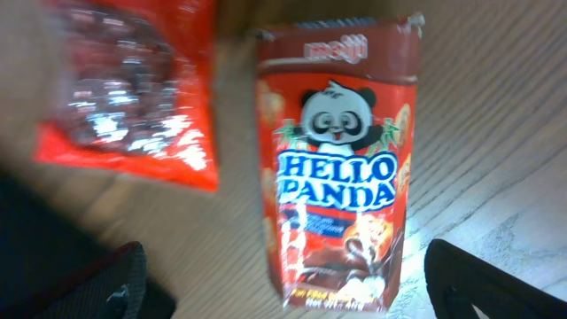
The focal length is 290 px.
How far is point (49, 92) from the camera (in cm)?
18.4
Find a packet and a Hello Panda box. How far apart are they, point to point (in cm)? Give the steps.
Packet: at (127, 125), depth ~ 15.4 cm
Hello Panda box: at (337, 89), depth ~ 11.9 cm
Gap in the image plane ~ 10.7 cm
Depth gap = 15.4 - 11.9 = 3.5 cm
Distance = sqrt(gap in the image plane**2 + depth gap**2) = sqrt(10.7**2 + 3.5**2) = 11.3 cm
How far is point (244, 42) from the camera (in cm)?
15.9
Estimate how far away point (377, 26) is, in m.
0.113
